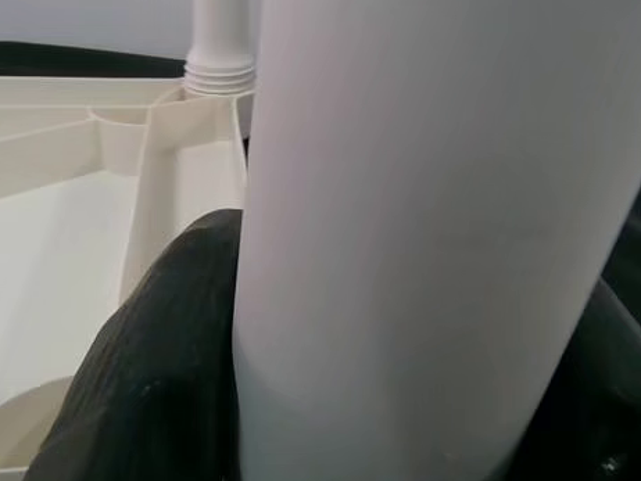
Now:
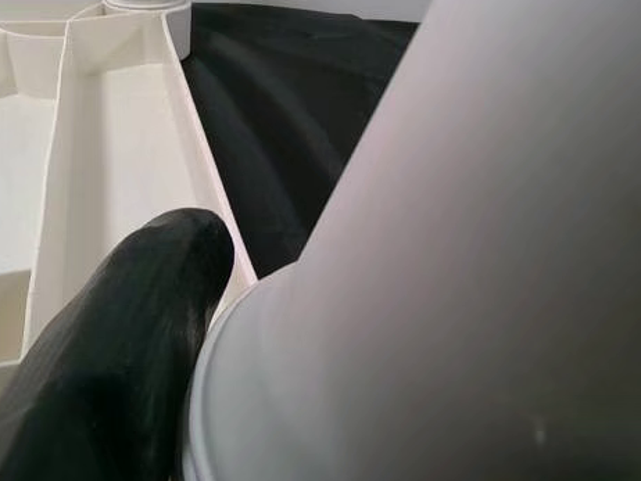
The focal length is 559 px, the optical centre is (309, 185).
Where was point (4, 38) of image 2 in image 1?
[96, 124]
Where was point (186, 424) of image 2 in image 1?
out of view
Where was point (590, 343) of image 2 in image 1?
out of view
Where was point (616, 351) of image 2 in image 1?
out of view
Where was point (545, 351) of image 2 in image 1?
out of view
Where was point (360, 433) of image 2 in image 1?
out of view
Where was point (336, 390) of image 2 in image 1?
out of view
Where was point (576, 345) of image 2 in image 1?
out of view
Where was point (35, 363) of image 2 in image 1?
on the gripper
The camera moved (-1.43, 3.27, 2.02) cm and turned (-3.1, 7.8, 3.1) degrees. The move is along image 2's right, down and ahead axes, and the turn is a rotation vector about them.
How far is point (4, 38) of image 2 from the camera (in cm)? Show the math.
In image 1: (96, 124)
Lens distortion: small
With the camera's turn undone = (96, 124) rotated by (3.1, -7.8, -3.1) degrees = (-3, 103)
Parallax in y = 103 − 38 = 65 px
Pixels from centre = 103 − 185 = -82 px
Depth = (focal length × move down − pixels from centre × move ahead) / parallax = (559 × 3.27 − (-82) × 2.02) / 65 = (1827.93 − (-165.64)) / 65 = 1993.57 / 65 = 30.7 cm
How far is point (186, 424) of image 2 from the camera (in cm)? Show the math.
In image 1: out of view, so can't triangulate
Depth by eye ≈ 6.4 cm
